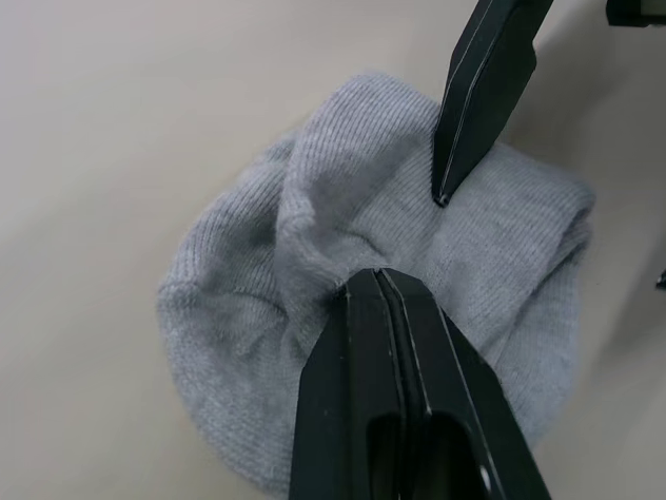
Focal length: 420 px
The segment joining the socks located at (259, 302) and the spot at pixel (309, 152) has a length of 37 millimeters.
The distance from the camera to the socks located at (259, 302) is 95 millimeters.
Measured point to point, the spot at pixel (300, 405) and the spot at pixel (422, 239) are 57 millimeters apart.
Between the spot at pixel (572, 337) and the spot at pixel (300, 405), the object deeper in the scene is the spot at pixel (572, 337).
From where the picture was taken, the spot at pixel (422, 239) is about 105 millimeters away.
